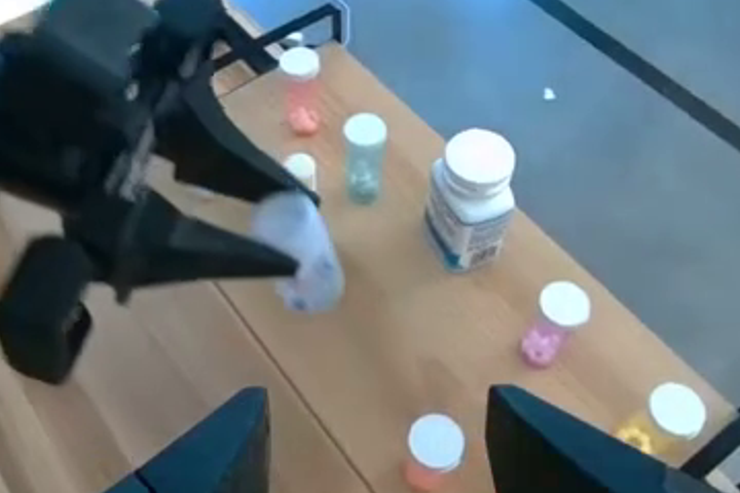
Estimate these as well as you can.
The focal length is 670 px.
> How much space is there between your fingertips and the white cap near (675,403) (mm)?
I'd put it at 268 millimeters.
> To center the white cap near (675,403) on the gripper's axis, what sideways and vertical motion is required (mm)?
Move 158 millimeters right and 105 millimeters down.
